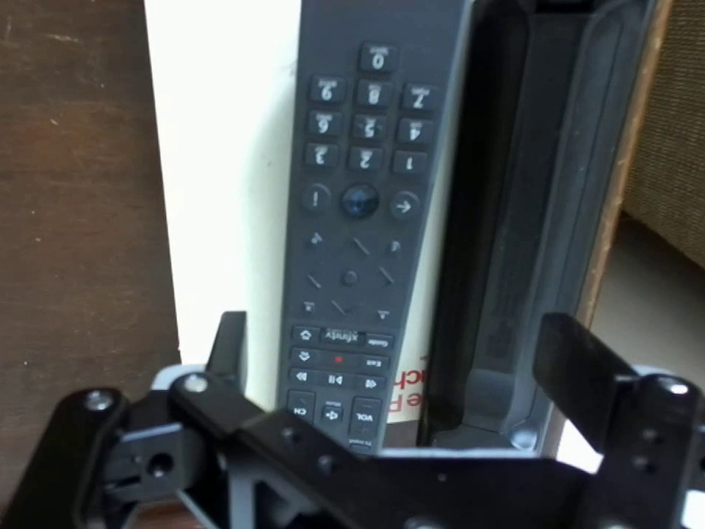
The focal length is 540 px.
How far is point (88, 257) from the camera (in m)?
0.197
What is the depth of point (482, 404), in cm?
20.3
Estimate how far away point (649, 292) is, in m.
0.520
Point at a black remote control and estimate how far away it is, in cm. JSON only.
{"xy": [380, 54], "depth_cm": 15.1}
